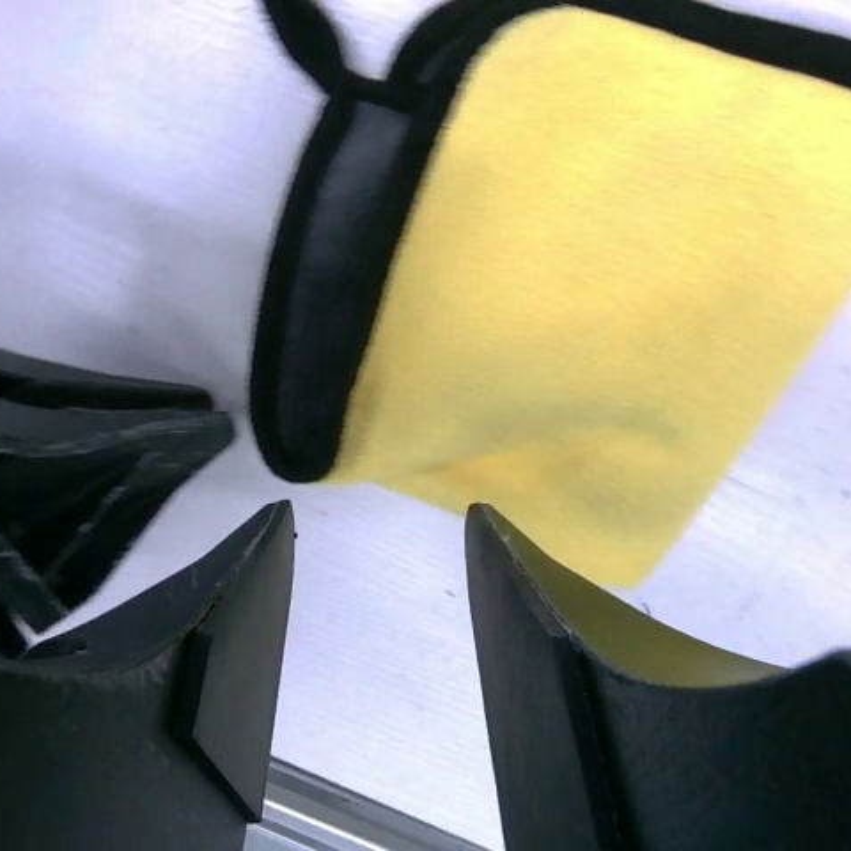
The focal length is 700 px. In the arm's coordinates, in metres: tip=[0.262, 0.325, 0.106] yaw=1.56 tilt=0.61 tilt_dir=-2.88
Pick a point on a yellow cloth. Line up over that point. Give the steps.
Yellow cloth: pixel (648, 213)
Spot straight below the gripper: (425, 422)
Offset right in the image ≈ 0.061 m
Offset up in the image ≈ 0.064 m
Image right, in the arm's axes = (cos(yaw), sin(yaw)) = (cos(1.56), sin(1.56)) = (0.011, 1.000)
Image up, in the arm's axes = (-sin(yaw), cos(yaw)) = (-1.000, 0.011)
Move = offset right × image right + offset up × image up = 0.061 × (0.011, 1.000) + 0.064 × (-1.000, 0.011) = (-0.063, 0.062) m
Goal = tip + move = (0.262, 0.325) + (-0.063, 0.062) = (0.199, 0.387) m
Length of the move = √((-0.063)² + 0.062²) = 0.088 m
Lined up before moving (within 0.02 m)? 0.088 ≥ 0.02, so no
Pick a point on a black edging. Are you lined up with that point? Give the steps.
Black edging: pixel (431, 62)
Spot straight below the gripper: (425, 422)
Offset right in the image ≈ -0.001 m
Offset up in the image ≈ 0.106 m
Image right, in the arm's axes = (cos(yaw), sin(yaw)) = (cos(1.56), sin(1.56)) = (0.011, 1.000)
Image up, in the arm's axes = (-sin(yaw), cos(yaw)) = (-1.000, 0.011)
Move = offset right × image right + offset up × image up = -0.001 × (0.011, 1.000) + 0.106 × (-1.000, 0.011) = (-0.106, 0.000) m
Goal = tip + move = (0.262, 0.325) + (-0.106, 0.000) = (0.156, 0.325) m
Length of the move = √((-0.106)² + 0.000²) = 0.106 m
Lined up (within 0.02 m)? 0.106 ≥ 0.02, so no
